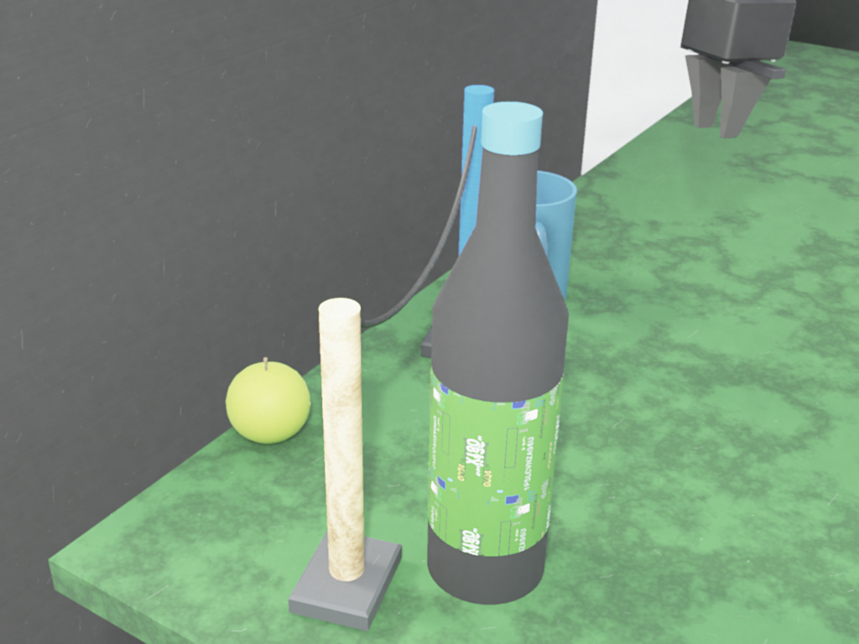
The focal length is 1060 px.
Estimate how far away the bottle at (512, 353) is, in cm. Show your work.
Actual size: about 7.3 cm
Endpoints: (431, 351), (564, 355)
Apparent size = sqrt((564 - 431)^2 + (355 - 351)^2) = 133 px
Depth = focal length * actual size / apparent size = 1060 * 7.3 / 133 = 58.2 cm
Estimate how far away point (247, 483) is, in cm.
74.9
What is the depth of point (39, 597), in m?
1.160
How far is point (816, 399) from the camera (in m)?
0.854
